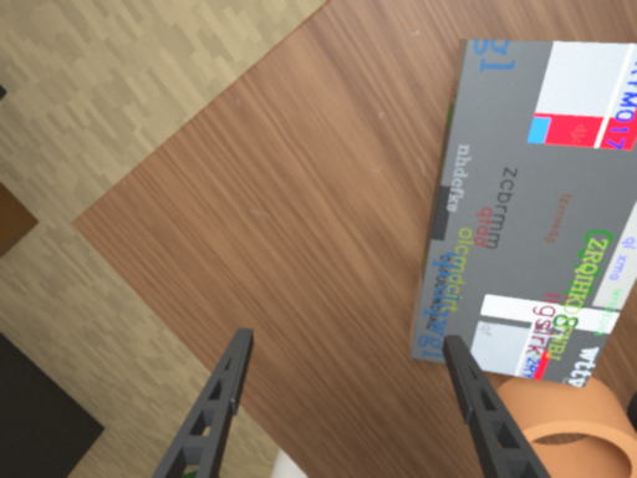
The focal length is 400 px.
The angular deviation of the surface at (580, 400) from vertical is 0 deg.
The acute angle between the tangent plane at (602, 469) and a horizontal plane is 90 deg.
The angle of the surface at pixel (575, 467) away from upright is 0 deg.
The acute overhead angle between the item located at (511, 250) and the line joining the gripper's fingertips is 89 deg.
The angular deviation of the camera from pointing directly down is 29 deg.
